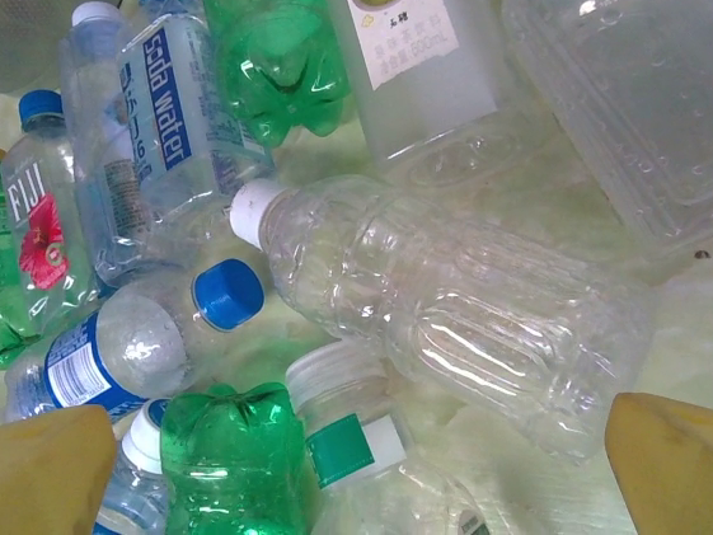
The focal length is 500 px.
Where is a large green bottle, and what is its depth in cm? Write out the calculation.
Location: (231, 446)
Edge pixels: (162, 461), (303, 459)
Apparent span = √((303 - 162)² + (461 - 459)²) = 141 px
True span ≈ 5.8 cm
Depth = focal length × true span / apparent span = 500 × 5.8 / 141 = 20.6 cm
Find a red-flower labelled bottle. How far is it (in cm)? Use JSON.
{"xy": [59, 286], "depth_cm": 26.7}
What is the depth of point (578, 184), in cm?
19.2
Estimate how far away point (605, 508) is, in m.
0.173
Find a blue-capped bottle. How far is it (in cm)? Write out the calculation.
Location: (158, 337)
Edge pixels: (108, 298), (155, 397)
Apparent span = √((155 - 108)² + (397 - 298)²) = 110 px
True span ≈ 5.3 cm
Depth = focal length × true span / apparent span = 500 × 5.3 / 110 = 24.1 cm
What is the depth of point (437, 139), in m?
0.166
